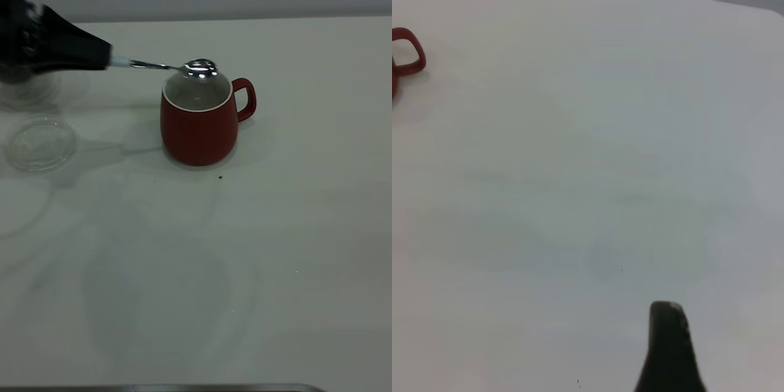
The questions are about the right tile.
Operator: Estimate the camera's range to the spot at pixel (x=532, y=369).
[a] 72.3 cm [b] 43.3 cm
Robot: b
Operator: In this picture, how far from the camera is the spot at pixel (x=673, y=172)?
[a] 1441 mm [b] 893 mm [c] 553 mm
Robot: c
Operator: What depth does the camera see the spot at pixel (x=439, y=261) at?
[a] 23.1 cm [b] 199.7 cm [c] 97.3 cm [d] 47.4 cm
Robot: d
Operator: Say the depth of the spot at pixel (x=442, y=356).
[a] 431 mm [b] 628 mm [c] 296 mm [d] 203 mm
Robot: a
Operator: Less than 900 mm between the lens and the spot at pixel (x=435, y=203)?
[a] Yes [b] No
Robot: a
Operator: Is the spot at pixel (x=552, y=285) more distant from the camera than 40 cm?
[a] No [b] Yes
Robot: b
